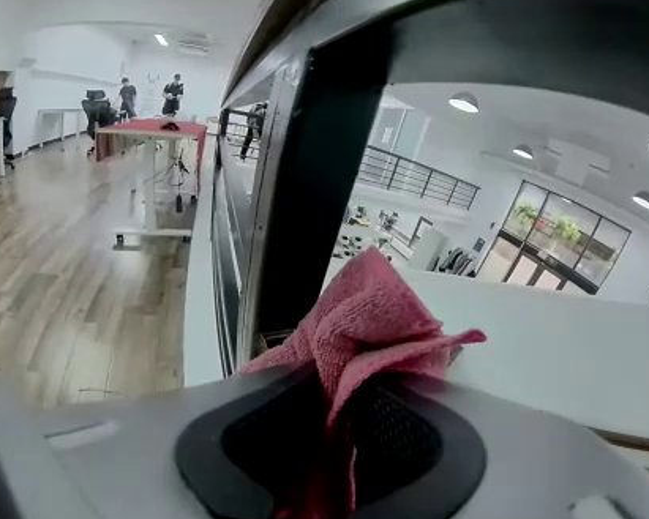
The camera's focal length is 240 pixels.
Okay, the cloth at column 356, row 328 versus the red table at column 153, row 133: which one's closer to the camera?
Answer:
The cloth.
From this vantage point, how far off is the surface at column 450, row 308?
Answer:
The depth is 142.4 cm.
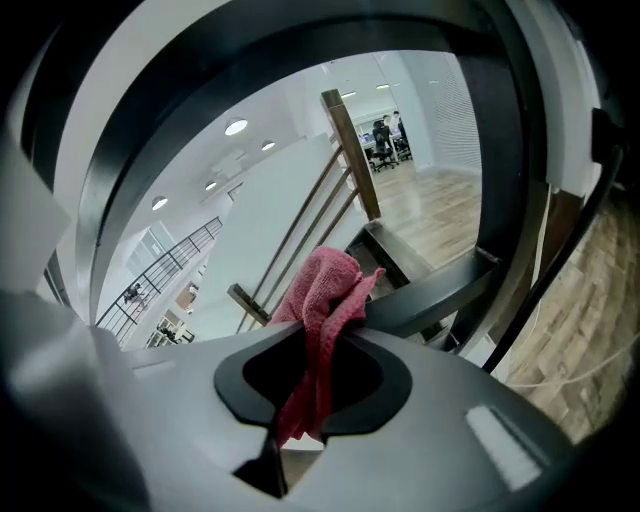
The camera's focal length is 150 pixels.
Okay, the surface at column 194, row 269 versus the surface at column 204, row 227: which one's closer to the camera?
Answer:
The surface at column 194, row 269.
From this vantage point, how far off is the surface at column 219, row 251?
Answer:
The depth is 153.2 cm.
